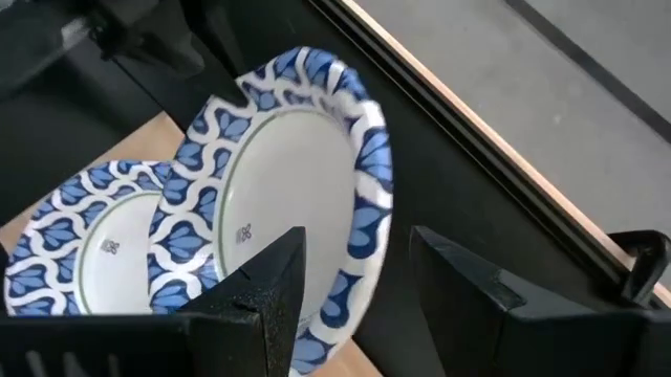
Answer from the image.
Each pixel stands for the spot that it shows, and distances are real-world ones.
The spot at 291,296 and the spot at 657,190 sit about 1654 mm from each other.
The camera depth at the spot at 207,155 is 240 mm.
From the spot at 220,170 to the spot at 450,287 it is 200 mm.
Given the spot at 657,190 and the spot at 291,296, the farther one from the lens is the spot at 657,190.
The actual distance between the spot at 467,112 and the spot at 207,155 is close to 291 mm.
